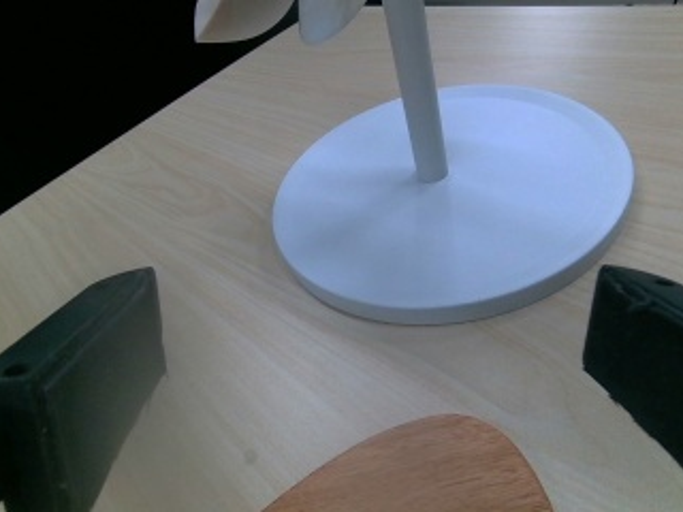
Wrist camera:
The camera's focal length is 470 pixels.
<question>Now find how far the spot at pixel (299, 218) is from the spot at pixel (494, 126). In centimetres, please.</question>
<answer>13.8 centimetres</answer>
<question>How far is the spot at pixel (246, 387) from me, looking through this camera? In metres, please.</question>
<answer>0.225 metres</answer>
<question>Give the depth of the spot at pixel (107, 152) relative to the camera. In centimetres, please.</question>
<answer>47.6 centimetres</answer>
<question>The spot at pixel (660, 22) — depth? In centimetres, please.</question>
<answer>35.8 centimetres</answer>
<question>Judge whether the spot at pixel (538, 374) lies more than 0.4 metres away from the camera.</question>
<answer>No</answer>
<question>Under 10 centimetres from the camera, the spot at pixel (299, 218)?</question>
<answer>No</answer>
